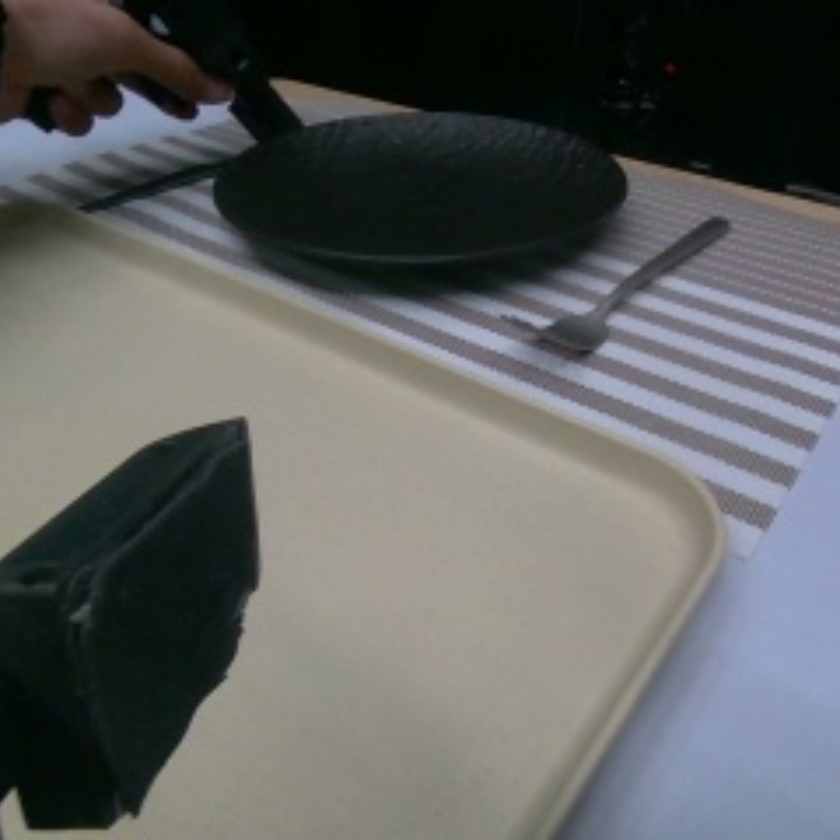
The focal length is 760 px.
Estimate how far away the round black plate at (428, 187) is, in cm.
37.7
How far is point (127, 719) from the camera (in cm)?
6.4
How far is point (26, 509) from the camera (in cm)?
22.3
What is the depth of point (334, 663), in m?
0.185
